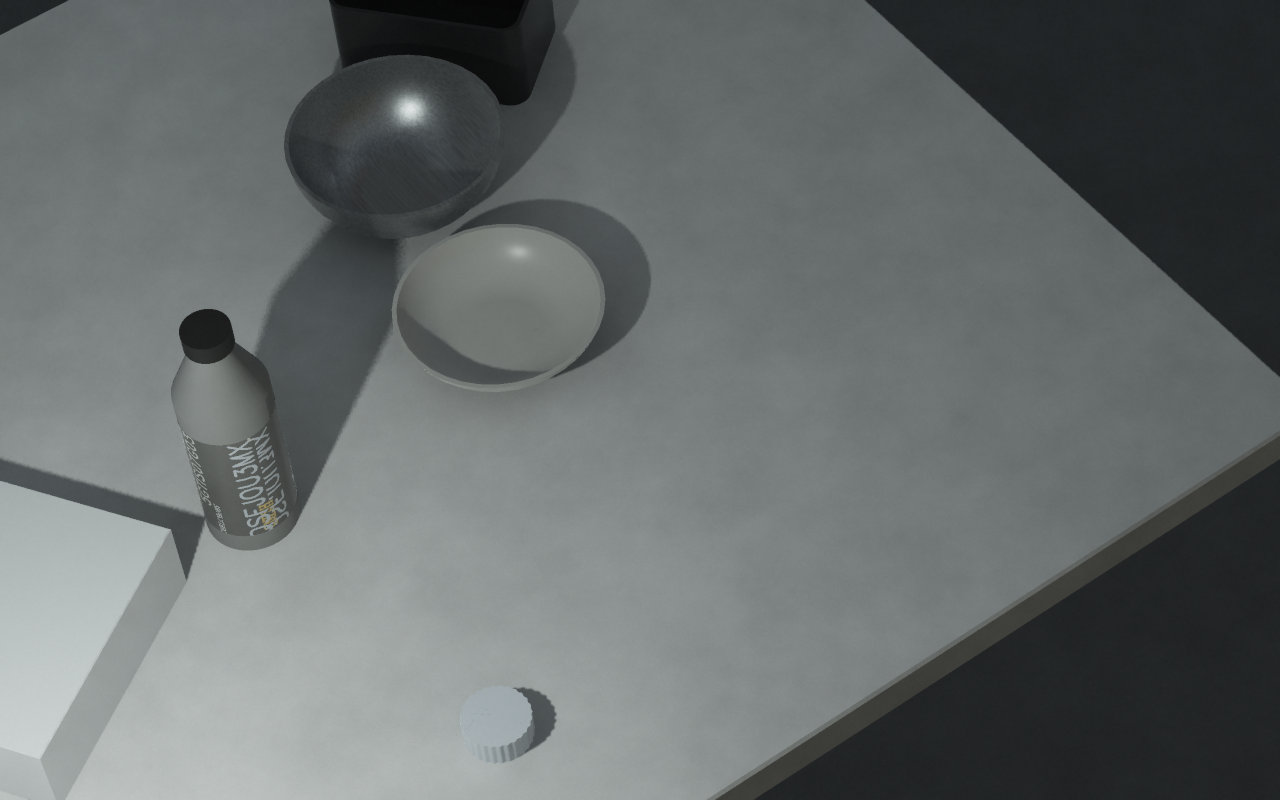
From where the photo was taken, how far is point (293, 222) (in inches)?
83.55

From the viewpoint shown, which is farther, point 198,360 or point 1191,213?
point 1191,213

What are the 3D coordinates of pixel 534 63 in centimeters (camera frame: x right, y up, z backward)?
(-7.1, 22.6, -217.6)

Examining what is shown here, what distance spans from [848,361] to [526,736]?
0.338 meters

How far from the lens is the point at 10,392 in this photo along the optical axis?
2.048 metres

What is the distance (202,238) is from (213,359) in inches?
11.62

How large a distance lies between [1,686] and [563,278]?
45.1 cm

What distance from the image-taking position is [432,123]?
2148 millimetres

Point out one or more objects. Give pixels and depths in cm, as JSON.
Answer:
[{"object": "bottle", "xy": [233, 436], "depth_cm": 187.3}, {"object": "cap", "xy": [497, 724], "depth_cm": 185.1}]

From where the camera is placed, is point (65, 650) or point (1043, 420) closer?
point (65, 650)

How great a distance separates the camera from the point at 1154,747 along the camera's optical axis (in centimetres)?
258.3

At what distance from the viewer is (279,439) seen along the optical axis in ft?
6.268

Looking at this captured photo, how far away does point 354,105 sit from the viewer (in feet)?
7.028

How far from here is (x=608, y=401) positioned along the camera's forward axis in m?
2.013

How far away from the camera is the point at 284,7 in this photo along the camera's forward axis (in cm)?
224.7

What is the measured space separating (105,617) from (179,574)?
0.254ft

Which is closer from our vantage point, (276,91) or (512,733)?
(512,733)

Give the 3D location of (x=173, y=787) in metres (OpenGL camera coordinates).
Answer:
(-0.267, -0.222, -1.859)
